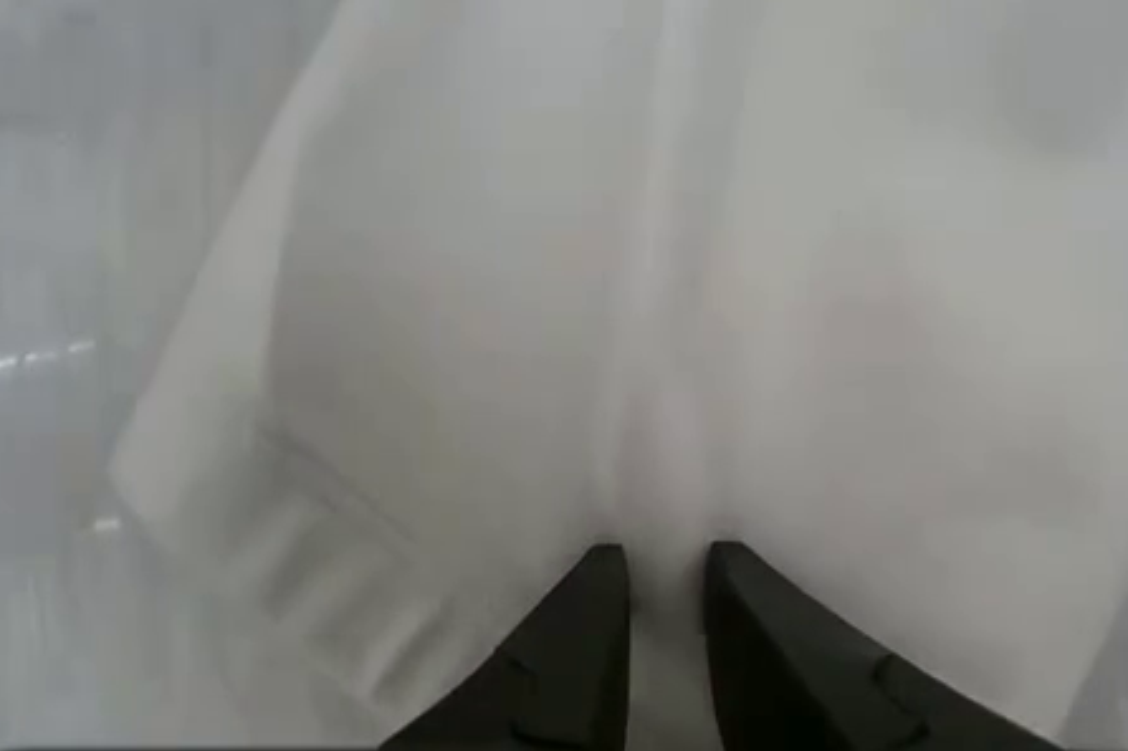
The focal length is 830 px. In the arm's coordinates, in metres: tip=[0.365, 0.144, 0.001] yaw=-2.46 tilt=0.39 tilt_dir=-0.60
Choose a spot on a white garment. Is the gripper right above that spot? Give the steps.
White garment: pixel (656, 484)
Where the gripper would land: (669, 585)
Gap right in the image ≈ -0.001 m
Gap up in the image ≈ 0.013 m
Image right, in the arm's axes = (cos(yaw), sin(yaw)) = (cos(-2.46), sin(-2.46)) = (-0.777, -0.630)
Image up, in the arm's axes = (-sin(yaw), cos(yaw)) = (0.630, -0.777)
Move = gap right × image right + gap up × image up = -0.001 × (-0.777, -0.630) + 0.013 × (0.630, -0.777) = (0.009, -0.009) m
New position = tip + move = (0.365, 0.144) + (0.009, -0.009) = (0.374, 0.135) m
Length of the move = √(0.009² + (-0.009)²) = 0.013 m
Lined up (within 0.02 m)? 0.013 < 0.02, so yes
